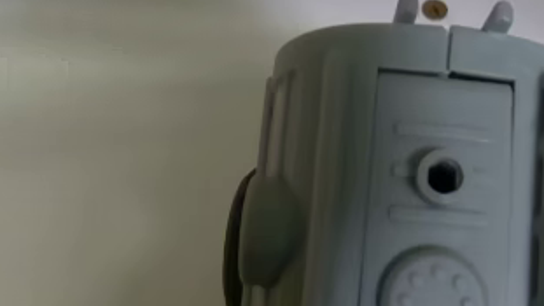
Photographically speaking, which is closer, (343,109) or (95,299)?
(343,109)

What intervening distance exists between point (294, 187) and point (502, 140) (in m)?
0.030

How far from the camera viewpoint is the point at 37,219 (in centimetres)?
14.9

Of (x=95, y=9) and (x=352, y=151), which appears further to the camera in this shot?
(x=95, y=9)

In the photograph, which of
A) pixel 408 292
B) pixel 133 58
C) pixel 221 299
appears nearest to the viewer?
pixel 408 292

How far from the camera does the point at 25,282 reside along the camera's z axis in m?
0.142

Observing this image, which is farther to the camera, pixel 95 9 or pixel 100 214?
pixel 95 9

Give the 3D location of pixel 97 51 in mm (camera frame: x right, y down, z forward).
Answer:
(-48, -28, 171)

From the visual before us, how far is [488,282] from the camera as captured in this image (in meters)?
0.071

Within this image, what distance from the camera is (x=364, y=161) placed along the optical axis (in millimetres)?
78

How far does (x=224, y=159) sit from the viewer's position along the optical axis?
15.4cm

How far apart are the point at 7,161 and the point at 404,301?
0.122 meters

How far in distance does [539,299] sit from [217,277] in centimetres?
8.4

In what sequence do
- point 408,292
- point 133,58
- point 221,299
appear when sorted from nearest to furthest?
point 408,292 → point 221,299 → point 133,58

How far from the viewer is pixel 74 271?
14.2cm

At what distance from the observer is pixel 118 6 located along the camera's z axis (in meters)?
0.178

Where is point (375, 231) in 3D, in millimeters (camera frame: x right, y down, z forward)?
(14, 11, 75)

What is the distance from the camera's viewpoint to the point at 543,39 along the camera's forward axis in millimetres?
165

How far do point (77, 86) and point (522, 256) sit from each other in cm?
13.1

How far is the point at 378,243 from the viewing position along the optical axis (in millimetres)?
74

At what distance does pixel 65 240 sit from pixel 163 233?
0.078 feet

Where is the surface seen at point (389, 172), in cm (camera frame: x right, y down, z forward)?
(1.6, 0.3, 7.7)
